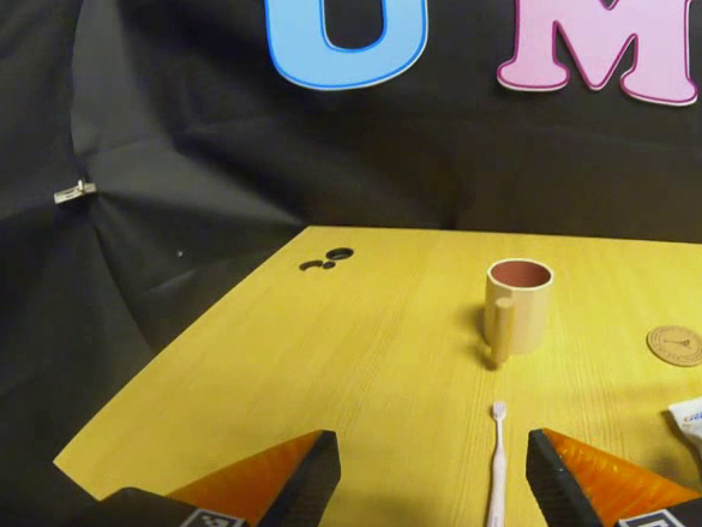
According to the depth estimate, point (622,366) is 341 millimetres from the camera.
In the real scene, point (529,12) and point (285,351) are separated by 651 millimetres, point to point.
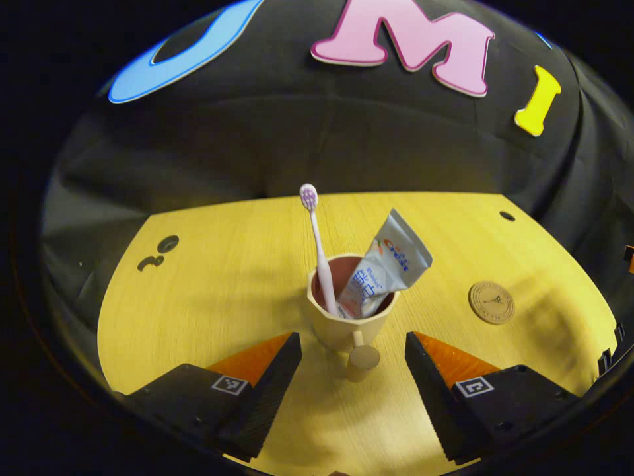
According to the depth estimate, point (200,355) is 185 millimetres from the camera.
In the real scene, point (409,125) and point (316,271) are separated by 329 millimetres, point to point.
